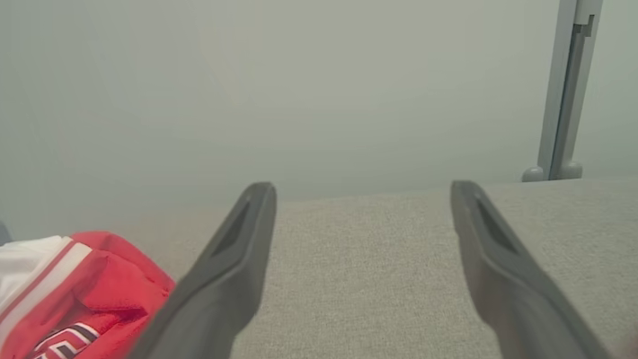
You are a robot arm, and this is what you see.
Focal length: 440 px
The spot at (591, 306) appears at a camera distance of 29.4 cm.
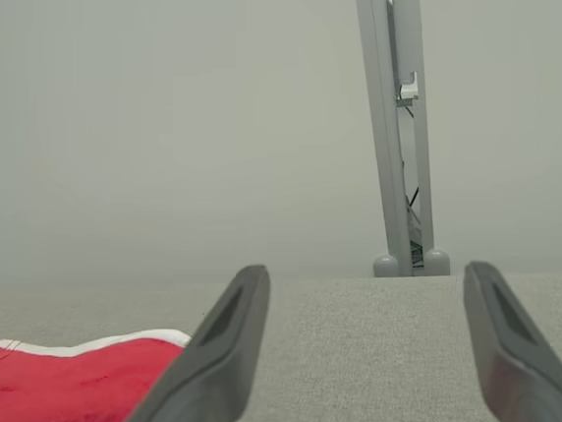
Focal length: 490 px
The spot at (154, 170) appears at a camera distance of 76.7 cm.
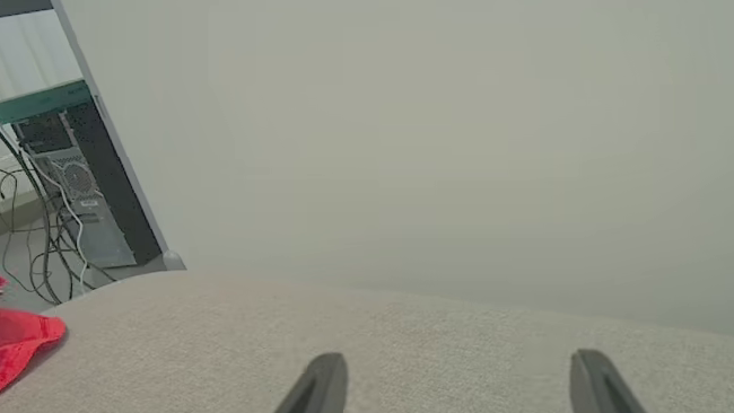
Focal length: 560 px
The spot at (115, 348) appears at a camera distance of 42.7 cm.
